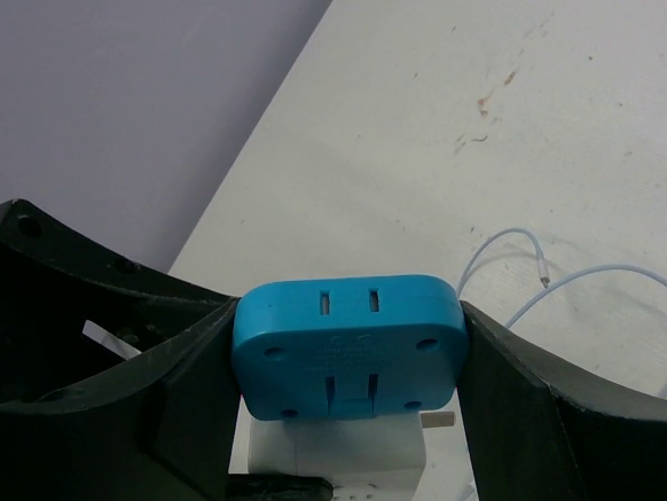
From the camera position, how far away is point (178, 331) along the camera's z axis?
18.3 cm

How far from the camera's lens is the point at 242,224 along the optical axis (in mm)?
578

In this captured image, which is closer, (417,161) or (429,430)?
(429,430)

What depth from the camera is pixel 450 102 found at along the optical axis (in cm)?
45.4

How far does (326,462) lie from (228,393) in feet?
0.139

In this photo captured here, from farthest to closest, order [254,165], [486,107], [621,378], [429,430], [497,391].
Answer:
1. [254,165]
2. [486,107]
3. [429,430]
4. [621,378]
5. [497,391]

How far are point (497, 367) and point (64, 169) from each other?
565 mm

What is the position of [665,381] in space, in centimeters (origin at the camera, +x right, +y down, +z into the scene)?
(22.1, 8.7, 28.6)

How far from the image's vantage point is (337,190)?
0.504 metres

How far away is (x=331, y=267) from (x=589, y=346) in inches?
9.89

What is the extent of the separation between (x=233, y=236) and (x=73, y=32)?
0.272 meters

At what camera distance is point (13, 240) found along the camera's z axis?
14.9cm

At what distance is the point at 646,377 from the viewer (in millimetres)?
292

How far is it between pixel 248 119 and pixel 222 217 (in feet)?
0.504

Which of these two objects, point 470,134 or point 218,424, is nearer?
point 218,424

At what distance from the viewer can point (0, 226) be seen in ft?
0.485

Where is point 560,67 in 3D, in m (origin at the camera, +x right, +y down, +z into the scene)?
(0.206, -0.166, 0.398)

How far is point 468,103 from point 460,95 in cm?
1.5

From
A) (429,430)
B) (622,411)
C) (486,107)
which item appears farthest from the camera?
(486,107)

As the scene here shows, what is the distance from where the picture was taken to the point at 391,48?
526 millimetres

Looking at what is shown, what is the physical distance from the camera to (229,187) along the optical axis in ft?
2.021

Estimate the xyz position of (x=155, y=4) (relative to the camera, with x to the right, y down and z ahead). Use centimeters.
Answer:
(-20.1, -27.8, 51.8)

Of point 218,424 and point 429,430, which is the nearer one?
point 218,424
